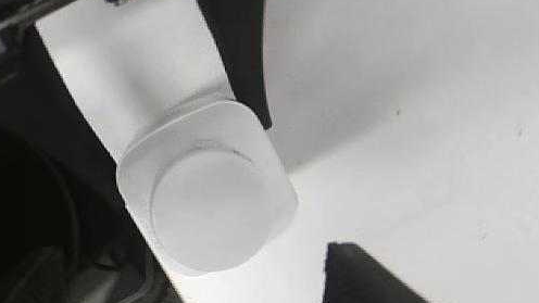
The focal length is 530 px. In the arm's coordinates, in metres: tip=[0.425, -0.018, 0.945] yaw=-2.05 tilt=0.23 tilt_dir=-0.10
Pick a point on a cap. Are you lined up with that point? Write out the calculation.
Cap: pixel (210, 203)
Going straight down, the gripper lands at: (206, 221)
Gap right in the image ≈ 0.000 m
Gap up in the image ≈ 0.006 m
Image right, in the arm's axes = (cos(yaw), sin(yaw)) = (cos(-2.05), sin(-2.05)) = (-0.461, -0.887)
Image up, in the arm's axes = (-sin(yaw), cos(yaw)) = (0.887, -0.461)
Move = gap right × image right + gap up × image up = 0.000 × (-0.461, -0.887) + 0.006 × (0.887, -0.461) = (0.005, -0.003) m
Goal = tip + move = (0.425, -0.018) + (0.005, -0.003) = (0.430, -0.021) m
Distance to move = √(0.005² + (-0.003)²) = 0.006 m
Lined up (within 0.02 m)? 0.006 < 0.02, so yes
